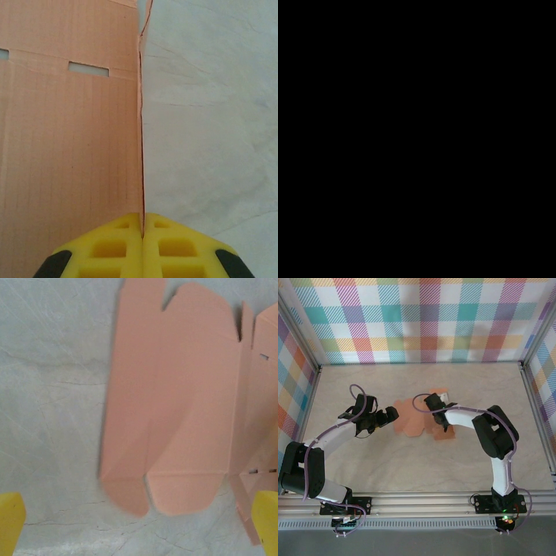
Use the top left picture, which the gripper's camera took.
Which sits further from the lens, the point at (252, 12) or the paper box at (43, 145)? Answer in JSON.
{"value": "point at (252, 12)"}
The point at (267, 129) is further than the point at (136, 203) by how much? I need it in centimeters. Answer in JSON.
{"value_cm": 5.0}
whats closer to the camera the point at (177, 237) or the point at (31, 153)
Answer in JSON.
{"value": "point at (177, 237)"}
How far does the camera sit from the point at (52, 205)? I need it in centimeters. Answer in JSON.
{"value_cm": 9.6}
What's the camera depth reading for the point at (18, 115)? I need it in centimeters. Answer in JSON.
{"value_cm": 9.6}
